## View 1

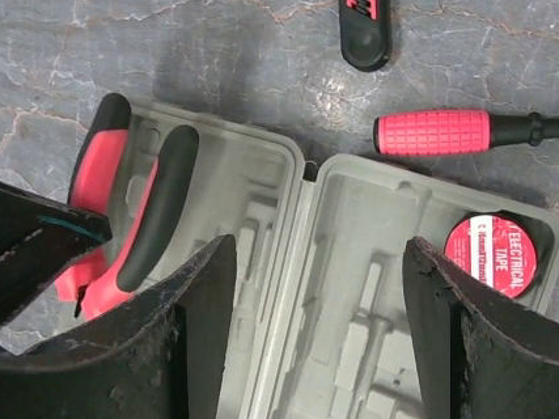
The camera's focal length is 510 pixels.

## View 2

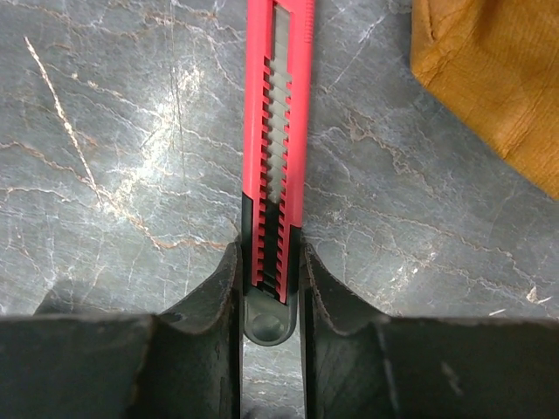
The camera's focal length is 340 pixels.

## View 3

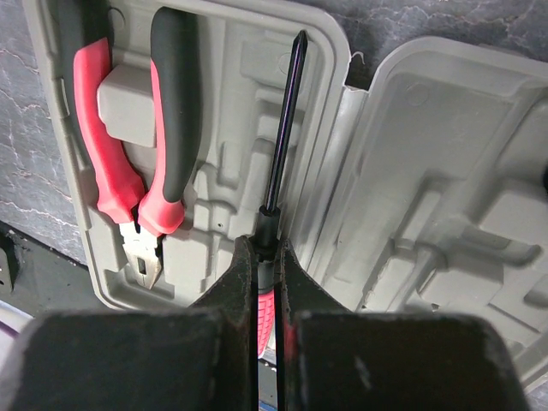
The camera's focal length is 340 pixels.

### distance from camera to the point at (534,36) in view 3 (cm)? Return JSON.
{"value_cm": 10.6}

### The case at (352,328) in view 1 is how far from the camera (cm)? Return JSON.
{"value_cm": 28.7}

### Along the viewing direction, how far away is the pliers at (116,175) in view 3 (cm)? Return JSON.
{"value_cm": 16.5}

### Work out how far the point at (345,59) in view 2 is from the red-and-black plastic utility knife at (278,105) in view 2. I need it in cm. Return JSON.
{"value_cm": 3.2}

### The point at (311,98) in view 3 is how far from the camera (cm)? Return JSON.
{"value_cm": 12.0}

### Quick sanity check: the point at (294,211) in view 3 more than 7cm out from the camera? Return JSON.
{"value": true}

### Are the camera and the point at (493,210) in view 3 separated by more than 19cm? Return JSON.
{"value": false}

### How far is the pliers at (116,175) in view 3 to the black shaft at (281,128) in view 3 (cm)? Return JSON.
{"value_cm": 9.3}

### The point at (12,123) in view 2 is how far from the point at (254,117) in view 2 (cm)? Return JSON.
{"value_cm": 10.0}

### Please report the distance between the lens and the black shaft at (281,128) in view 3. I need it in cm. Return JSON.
{"value_cm": 12.0}

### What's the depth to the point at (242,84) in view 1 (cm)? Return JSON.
{"value_cm": 29.3}

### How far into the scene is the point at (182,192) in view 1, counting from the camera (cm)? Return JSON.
{"value_cm": 23.3}

